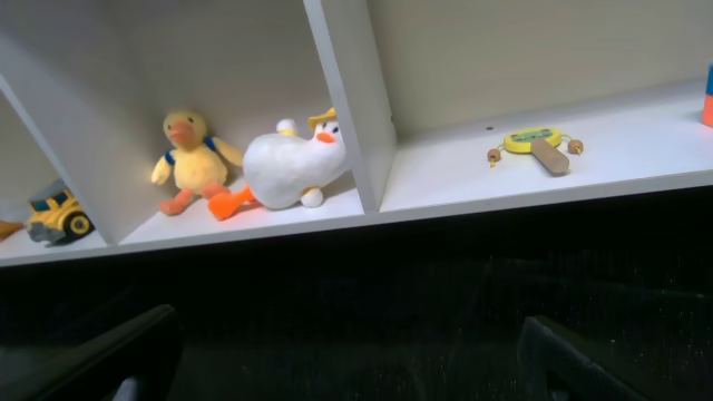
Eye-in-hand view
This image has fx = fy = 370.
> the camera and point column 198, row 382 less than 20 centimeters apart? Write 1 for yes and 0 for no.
0
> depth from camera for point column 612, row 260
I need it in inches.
I'd estimate 12.5 inches.
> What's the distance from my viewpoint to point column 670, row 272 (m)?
Point column 670, row 272 sits about 0.290 meters away.
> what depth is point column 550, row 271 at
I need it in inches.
Close to 12.8 inches.
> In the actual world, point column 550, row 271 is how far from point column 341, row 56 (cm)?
About 25.8 centimeters, straight-line.
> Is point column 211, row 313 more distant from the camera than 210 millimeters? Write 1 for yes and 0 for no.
1
